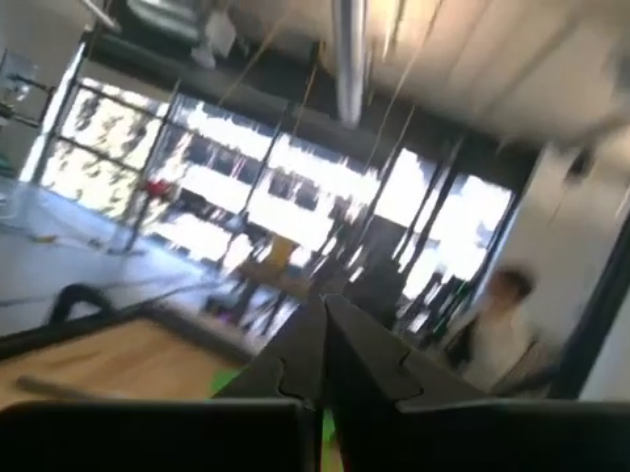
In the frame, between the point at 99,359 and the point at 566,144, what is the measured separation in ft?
15.179

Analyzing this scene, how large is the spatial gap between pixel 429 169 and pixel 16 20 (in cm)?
412.9

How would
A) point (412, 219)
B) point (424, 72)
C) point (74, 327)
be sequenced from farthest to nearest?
point (412, 219), point (424, 72), point (74, 327)

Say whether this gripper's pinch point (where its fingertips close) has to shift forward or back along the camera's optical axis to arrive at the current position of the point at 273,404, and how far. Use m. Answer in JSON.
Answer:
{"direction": "back", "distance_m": 0.075}

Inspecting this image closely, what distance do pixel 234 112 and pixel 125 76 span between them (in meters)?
1.274

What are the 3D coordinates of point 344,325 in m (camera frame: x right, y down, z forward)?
(0.006, 0.018, 0.085)

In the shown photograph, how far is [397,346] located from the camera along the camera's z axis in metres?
0.076

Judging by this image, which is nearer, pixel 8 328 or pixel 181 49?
pixel 8 328

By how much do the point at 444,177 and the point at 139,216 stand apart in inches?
124.41

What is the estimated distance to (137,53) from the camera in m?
4.488

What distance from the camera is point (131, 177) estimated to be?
4.413 metres

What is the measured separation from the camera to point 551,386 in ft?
2.358

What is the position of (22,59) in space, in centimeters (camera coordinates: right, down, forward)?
(-269.8, -163.1, 374.9)

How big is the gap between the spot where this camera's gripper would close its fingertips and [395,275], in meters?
0.578

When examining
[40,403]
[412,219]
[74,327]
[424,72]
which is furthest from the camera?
[412,219]

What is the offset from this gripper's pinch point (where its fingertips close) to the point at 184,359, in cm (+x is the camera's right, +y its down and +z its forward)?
(-22.1, 18.6, 58.2)

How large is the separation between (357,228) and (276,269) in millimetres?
2116

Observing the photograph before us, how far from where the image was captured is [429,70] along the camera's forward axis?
3.865m

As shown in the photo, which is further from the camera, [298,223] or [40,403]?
[298,223]

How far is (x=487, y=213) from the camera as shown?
13.950ft

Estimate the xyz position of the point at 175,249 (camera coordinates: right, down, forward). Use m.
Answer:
(-1.476, 0.146, 4.394)

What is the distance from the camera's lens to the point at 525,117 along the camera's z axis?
403.0 cm

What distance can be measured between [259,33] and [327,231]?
7.142 ft

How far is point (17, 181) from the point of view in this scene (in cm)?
417.6

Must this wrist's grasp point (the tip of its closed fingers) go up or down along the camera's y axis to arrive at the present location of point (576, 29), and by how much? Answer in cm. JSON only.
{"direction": "up", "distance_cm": 139.7}

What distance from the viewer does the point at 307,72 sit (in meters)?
4.436
